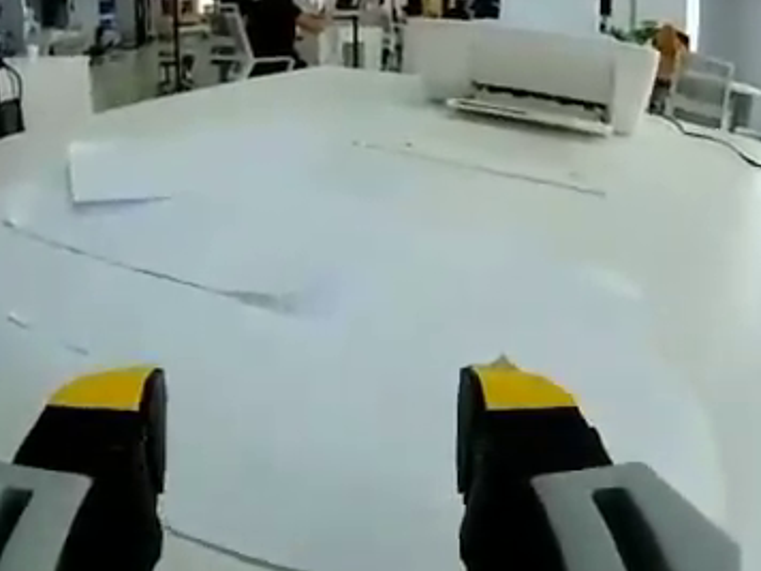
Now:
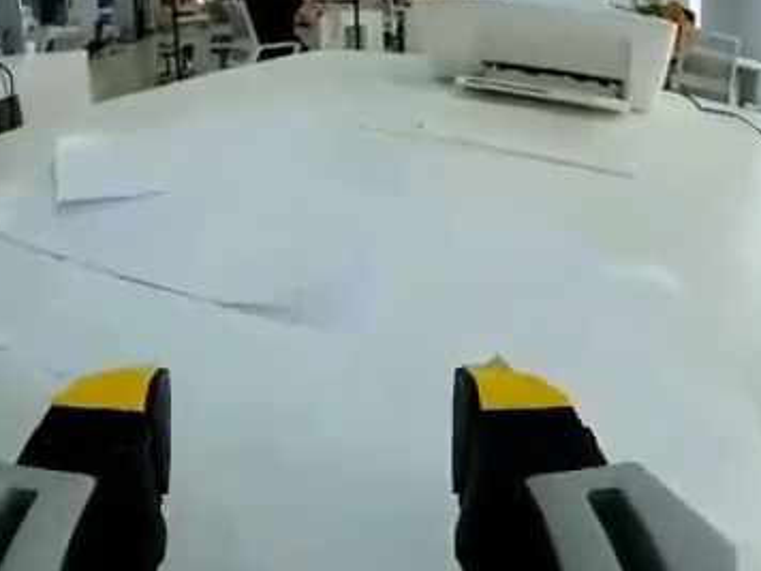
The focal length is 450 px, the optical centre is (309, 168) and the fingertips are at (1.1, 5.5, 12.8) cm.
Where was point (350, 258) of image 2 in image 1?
[341, 262]
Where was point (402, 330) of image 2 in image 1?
[388, 328]
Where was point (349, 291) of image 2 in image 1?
[339, 293]
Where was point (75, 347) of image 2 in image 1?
[97, 329]
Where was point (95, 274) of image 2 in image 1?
[113, 267]
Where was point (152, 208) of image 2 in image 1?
[161, 211]
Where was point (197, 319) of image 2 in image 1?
[209, 309]
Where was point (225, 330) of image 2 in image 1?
[233, 321]
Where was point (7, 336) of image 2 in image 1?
[31, 319]
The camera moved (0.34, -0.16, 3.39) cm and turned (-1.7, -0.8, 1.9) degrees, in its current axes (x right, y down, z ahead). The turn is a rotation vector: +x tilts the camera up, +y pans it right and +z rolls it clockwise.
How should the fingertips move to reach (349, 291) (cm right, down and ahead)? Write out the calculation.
Match in image 1: (339, 293)
Lens distortion: too large to triangulate
Estimated depth: about 22.0 cm
Right of the camera: about 2.0 cm
Down from the camera: about 6.2 cm
Offset = (right, down, depth) - fingertips = (2.0, 6.2, 22.0) - (1.1, 5.5, 12.8) = (0.9, 0.7, 9.2) cm
Between the fingers? no
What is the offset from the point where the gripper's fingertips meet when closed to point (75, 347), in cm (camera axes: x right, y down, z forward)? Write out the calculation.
Match in image 1: (97, 329)
Lens distortion: too large to triangulate
Estimated depth: about 17.8 cm
Right of the camera: about -10.9 cm
Down from the camera: about 8.4 cm
Offset = (right, down, depth) - fingertips = (-10.9, 8.4, 17.8) - (1.1, 5.5, 12.8) = (-12.0, 2.9, 5.0) cm
Between the fingers? no
